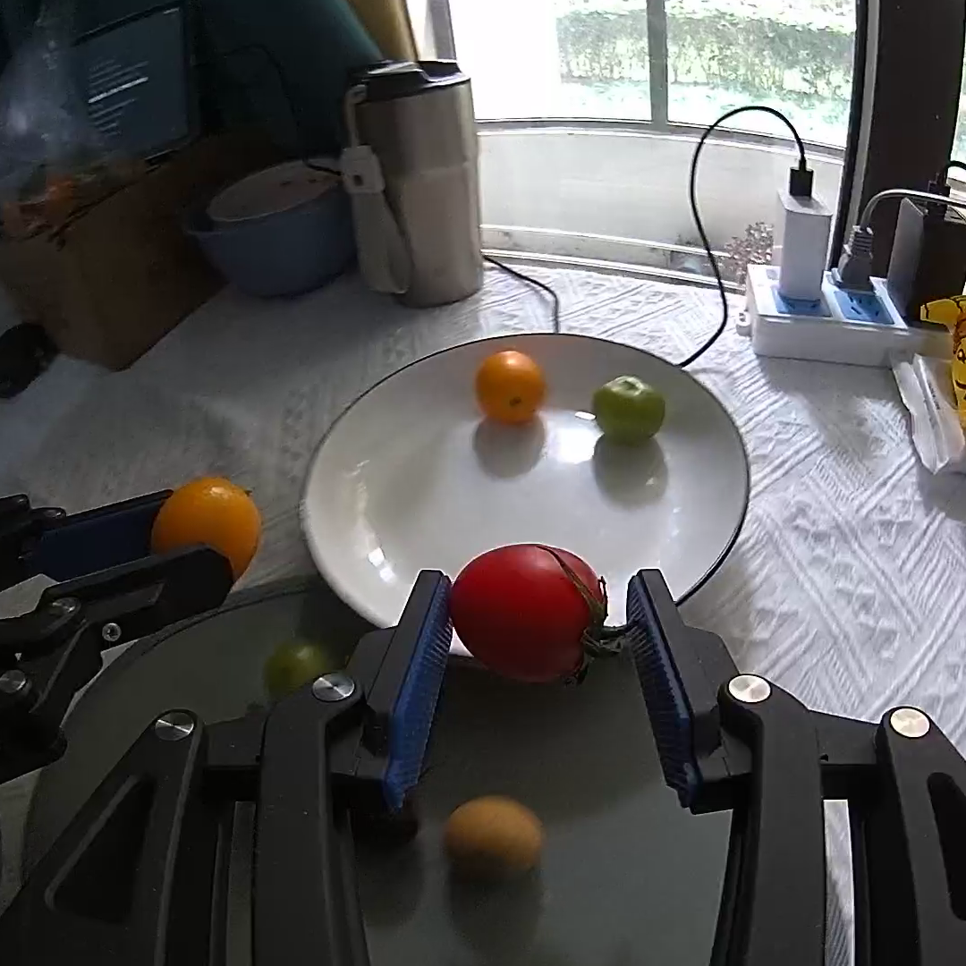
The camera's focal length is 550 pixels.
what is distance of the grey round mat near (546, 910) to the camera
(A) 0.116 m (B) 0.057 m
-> (A)
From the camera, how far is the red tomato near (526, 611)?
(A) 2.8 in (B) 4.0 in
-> (B)
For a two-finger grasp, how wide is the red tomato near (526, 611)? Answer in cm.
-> 3.1 cm
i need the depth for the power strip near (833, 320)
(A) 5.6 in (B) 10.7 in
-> (B)
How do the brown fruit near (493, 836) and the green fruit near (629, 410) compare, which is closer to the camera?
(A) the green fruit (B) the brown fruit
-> (B)
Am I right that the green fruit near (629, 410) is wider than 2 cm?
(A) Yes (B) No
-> (A)
